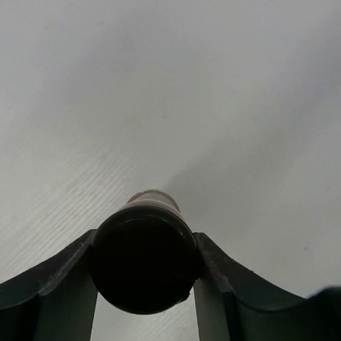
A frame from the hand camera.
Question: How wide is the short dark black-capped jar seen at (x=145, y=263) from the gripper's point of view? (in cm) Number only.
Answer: 4.1

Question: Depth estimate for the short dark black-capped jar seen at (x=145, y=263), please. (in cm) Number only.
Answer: 12.1

